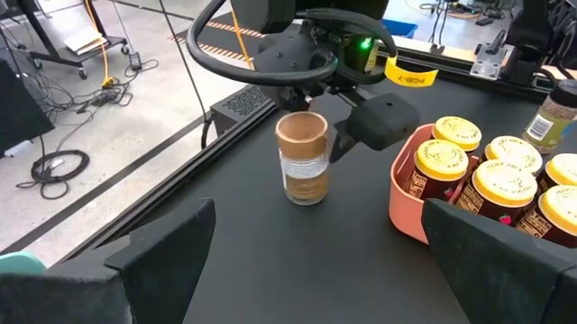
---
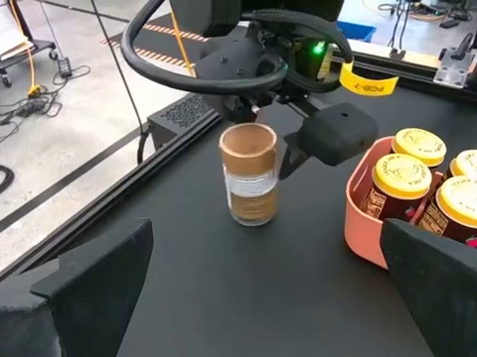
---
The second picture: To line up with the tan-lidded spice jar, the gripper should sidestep right.
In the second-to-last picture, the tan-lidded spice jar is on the right.
